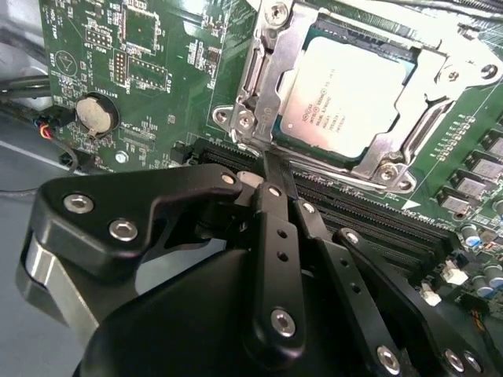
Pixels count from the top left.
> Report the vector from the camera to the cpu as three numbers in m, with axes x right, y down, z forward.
(0.039, -0.037, 0.126)
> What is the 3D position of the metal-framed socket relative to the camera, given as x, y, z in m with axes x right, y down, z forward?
(0.002, -0.047, 0.132)
